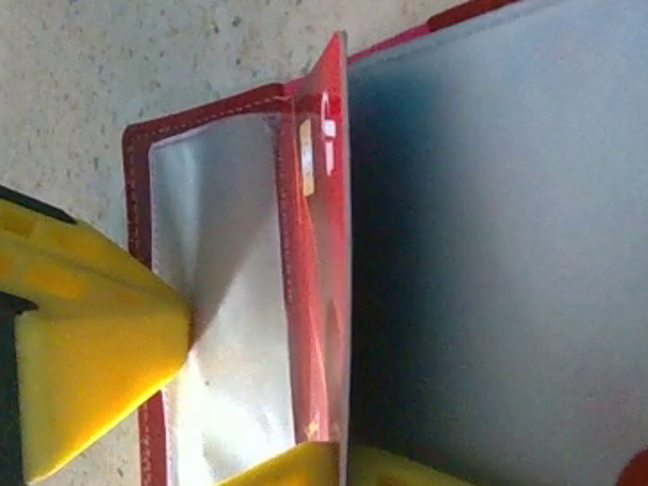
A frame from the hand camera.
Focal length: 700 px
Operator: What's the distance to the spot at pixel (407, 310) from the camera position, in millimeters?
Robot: Roughly 97 mm from the viewpoint.
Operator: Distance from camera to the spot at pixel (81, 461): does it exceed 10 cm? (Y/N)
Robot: Y
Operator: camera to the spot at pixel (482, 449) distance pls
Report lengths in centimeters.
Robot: Roughly 8.6 cm.
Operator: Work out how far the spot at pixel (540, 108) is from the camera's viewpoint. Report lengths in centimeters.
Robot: Its depth is about 7.5 cm.
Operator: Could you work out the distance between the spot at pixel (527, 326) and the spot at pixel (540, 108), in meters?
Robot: Around 0.025 m, point to point.
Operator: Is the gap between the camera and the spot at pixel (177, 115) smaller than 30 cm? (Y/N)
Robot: Y
